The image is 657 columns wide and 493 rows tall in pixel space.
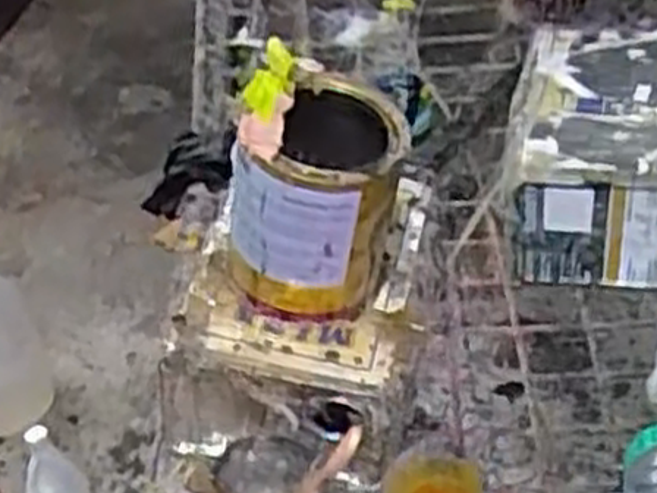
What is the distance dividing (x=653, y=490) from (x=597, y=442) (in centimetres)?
10.9

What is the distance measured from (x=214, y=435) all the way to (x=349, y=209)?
0.222 meters

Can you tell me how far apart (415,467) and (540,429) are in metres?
0.125

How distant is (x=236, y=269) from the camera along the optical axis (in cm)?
73.6

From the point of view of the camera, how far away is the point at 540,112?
0.950m

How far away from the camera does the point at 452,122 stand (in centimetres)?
112.2

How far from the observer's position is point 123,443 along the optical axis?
6.157 ft

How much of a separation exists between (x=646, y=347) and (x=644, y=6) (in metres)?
0.517

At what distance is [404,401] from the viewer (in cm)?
71.6

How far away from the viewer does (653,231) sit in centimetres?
86.0

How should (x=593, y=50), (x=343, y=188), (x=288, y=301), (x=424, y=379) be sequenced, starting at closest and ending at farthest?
1. (x=343, y=188)
2. (x=288, y=301)
3. (x=424, y=379)
4. (x=593, y=50)

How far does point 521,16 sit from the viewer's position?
119.6 cm

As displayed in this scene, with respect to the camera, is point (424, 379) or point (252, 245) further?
point (424, 379)

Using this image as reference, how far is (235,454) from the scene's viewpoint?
0.766m

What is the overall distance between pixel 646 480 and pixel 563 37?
1.544 feet

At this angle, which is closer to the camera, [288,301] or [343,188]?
[343,188]

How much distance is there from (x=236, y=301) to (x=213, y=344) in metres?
0.038

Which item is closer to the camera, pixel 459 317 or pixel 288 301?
pixel 288 301

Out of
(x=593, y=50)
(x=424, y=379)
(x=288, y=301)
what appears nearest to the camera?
(x=288, y=301)

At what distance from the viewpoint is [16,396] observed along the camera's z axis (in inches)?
71.75

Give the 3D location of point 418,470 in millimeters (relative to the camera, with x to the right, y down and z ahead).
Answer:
(63, 155, 752)

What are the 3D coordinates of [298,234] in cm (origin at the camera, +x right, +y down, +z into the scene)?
(-1.8, -0.7, 69.0)

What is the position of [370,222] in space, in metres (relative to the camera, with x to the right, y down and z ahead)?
(0.026, -0.015, 0.687)
